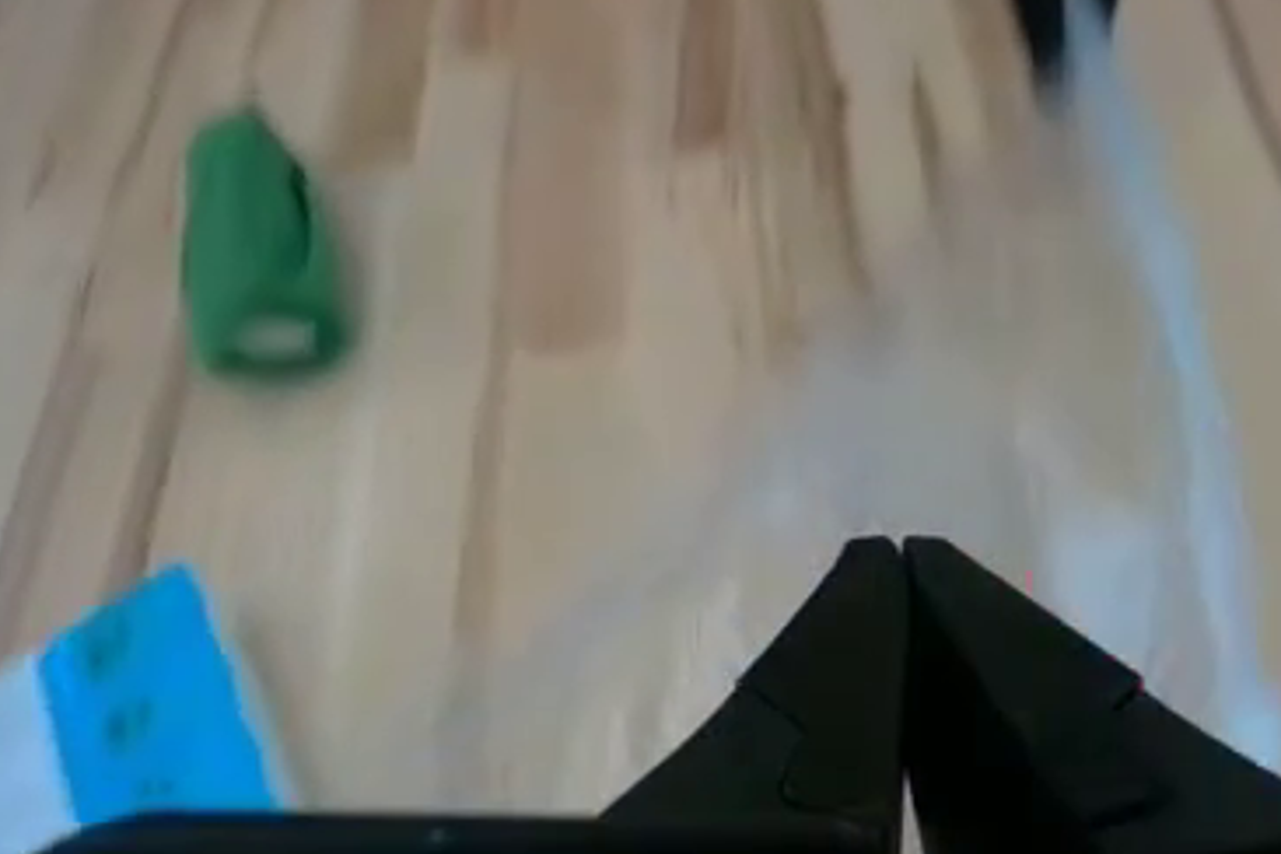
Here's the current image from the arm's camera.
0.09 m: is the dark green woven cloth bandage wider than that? No
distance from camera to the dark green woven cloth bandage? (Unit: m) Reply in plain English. The dark green woven cloth bandage sits 0.374 m from the camera.
